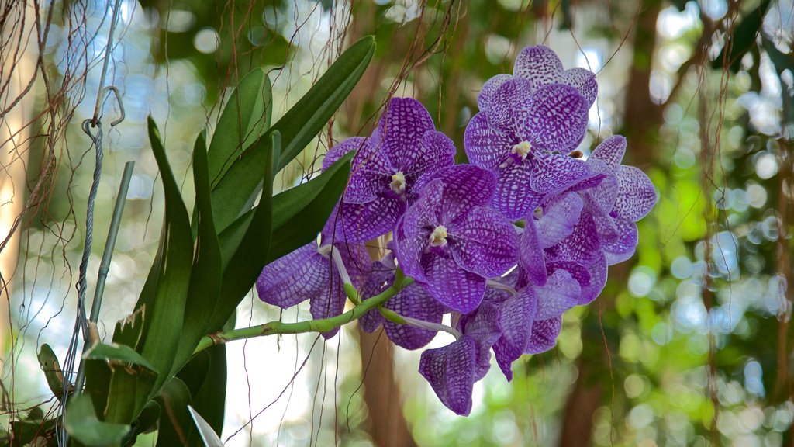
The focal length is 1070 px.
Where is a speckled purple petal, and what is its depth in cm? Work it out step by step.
Location: (516, 328)
Endpoints: (505, 376), (526, 287)
Apparent span = √((526 − 505)² + (376 − 287)²) = 91 px
Physical span ≈ 6.4 cm
Depth = focal length × physical span / apparent span = 1070 × 6.4 / 91 = 75.3 cm
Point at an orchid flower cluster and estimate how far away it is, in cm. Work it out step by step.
Location: (475, 226)
Endpoints: (313, 316), (622, 137)
Apparent span = √((622 − 313)² + (316 − 137)²) = 357 px
Physical span ≈ 25.7 cm
Depth = focal length × physical span / apparent span = 1070 × 25.7 / 357 = 77.0 cm
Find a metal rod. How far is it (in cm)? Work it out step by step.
Location: (105, 265)
Endpoints: (76, 393), (130, 161)
Apparent span = √((130 − 76)² + (393 − 161)²) = 238 px
Physical span ≈ 16.1 cm
Depth = focal length × physical span / apparent span = 1070 × 16.1 / 238 = 72.4 cm
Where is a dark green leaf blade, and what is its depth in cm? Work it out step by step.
Location: (167, 275)
Endpoints: (153, 119), (153, 393)
Apparent span = 393 − 119 = 274 px
Physical span ≈ 17.8 cm
Depth = focal length × physical span / apparent span = 1070 × 17.8 / 274 = 69.5 cm
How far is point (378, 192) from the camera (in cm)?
77.1
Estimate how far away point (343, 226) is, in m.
0.774
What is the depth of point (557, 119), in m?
0.786
